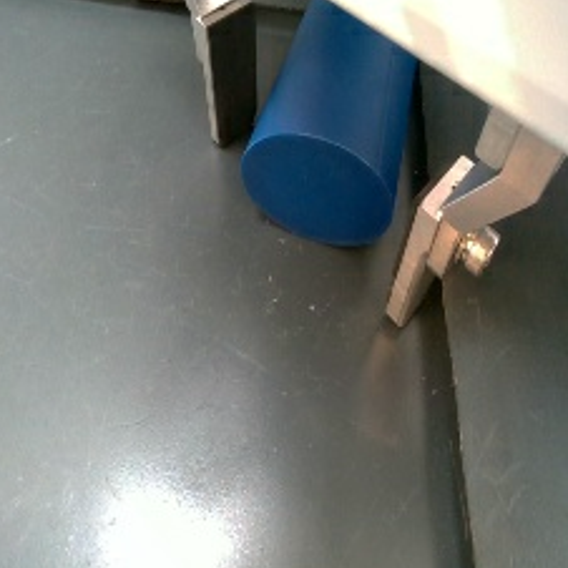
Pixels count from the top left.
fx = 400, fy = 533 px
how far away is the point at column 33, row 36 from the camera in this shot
7.8 inches
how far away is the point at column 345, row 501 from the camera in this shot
4.2 inches
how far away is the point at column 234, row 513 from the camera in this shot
4.1 inches
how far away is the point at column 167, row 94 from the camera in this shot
7.1 inches
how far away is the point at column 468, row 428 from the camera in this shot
4.1 inches
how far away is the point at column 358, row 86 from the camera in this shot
5.2 inches
